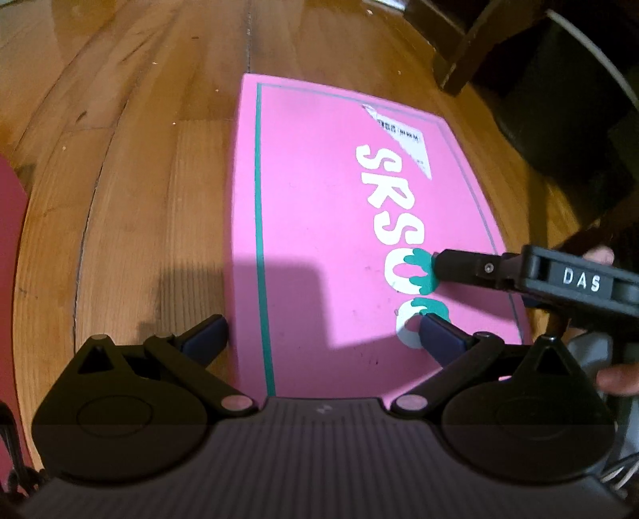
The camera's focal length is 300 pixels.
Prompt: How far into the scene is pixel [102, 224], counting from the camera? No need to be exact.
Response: 17 cm

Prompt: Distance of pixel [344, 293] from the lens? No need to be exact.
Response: 15 cm

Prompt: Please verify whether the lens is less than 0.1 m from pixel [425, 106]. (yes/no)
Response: no

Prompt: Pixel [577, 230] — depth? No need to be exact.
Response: 38 cm

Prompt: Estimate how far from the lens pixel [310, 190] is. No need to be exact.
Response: 17 cm

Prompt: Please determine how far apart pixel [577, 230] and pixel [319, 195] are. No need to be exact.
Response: 49 cm

